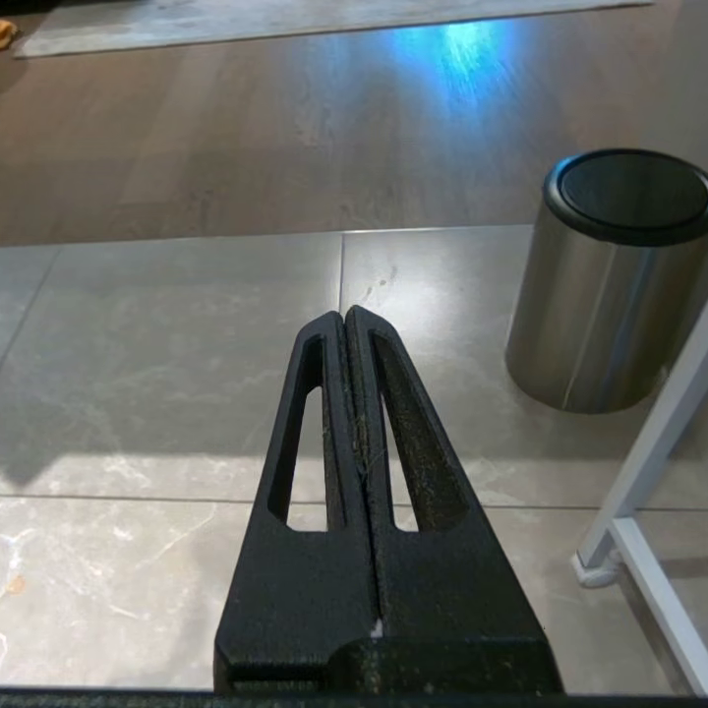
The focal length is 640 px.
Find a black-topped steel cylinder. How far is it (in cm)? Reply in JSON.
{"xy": [630, 200], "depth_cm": 76.7}
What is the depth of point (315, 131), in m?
1.493
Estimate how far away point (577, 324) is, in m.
0.815
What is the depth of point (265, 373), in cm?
102.3
